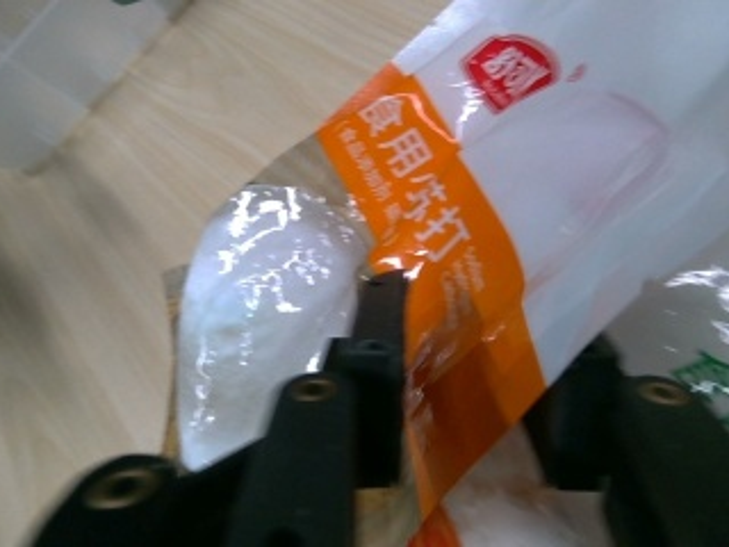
Operator: Estimate how far from the lens pixel (x=381, y=308) is. [cm]
Robot: 9.1 cm
Operator: So how far is pixel (x=162, y=96) from pixel (x=263, y=162), in cm?
Robot: 10.3 cm
Operator: Say the depth of pixel (x=263, y=162). [cm]
Robot: 23.5 cm
